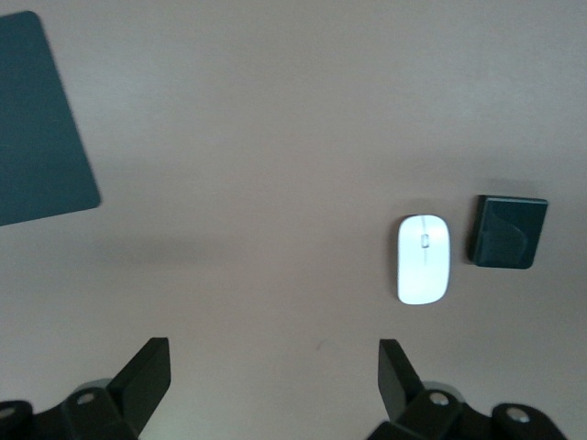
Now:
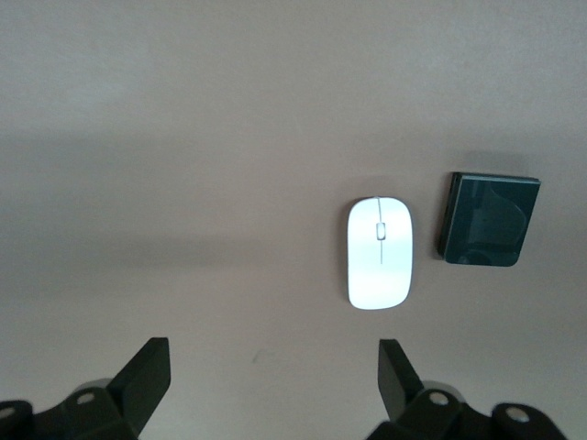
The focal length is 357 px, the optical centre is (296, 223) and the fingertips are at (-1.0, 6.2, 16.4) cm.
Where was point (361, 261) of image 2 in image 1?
[409, 265]
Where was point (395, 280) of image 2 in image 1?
[435, 280]
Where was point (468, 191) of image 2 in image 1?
[491, 209]
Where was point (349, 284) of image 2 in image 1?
[399, 284]
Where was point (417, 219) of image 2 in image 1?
[452, 232]
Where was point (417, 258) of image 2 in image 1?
[453, 262]
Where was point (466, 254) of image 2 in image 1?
[490, 259]
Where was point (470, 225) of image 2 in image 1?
[492, 236]
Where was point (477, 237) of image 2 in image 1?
[498, 246]
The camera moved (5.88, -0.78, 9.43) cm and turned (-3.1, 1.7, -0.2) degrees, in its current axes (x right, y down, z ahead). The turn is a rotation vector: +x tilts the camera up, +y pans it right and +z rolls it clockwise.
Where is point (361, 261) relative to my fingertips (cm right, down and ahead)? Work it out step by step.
In image 1: (409, 265)
Lens distortion: small
With the camera's turn undone = (409, 265) rotated by (3.1, -1.7, 0.2) degrees = (397, 246)
Shift in x = 397 - 361 = 36 px
Pixels from centre = 397 - 296 = 101 px
Depth = (focal length × move right - pixels from centre × move ahead) / shift = (357 × 5.88 - 101 × 9.43) / 36 = (2099.16 - 952.43) / 36 = 1146.73 / 36 = 31.9 cm
Right of the camera = (x - centre x) × depth / focal length = (361 - 296) × 31.9 / 357 = 5.8 cm
Down from the camera = (y - centre y) × depth / focal length = (261 - 223) × 31.9 / 357 = 3.4 cm
From the fingertips = (right, down, depth) - fingertips = (5.8, 3.4, 31.9) - (-1.0, 6.2, 16.4) = (6.8, -2.8, 15.5) cm
Between the fingers? no
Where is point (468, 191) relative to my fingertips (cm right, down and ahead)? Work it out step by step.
In image 1: (491, 209)
Lens distortion: small, but there's too little parallax to triangulate reliably
Depth by eye ≈ 30.5 cm
Right of the camera = (x - centre x) × depth / focal length = (468 - 296) × 30.5 / 357 = 14.7 cm
Down from the camera = (y - centre y) × depth / focal length = (191 - 223) × 30.5 / 357 = -2.7 cm
From the fingertips = (right, down, depth) - fingertips = (14.7, -2.7, 30.5) - (-1.0, 6.2, 16.4) = (15.7, -8.9, 14.1) cm
Between the fingers? no
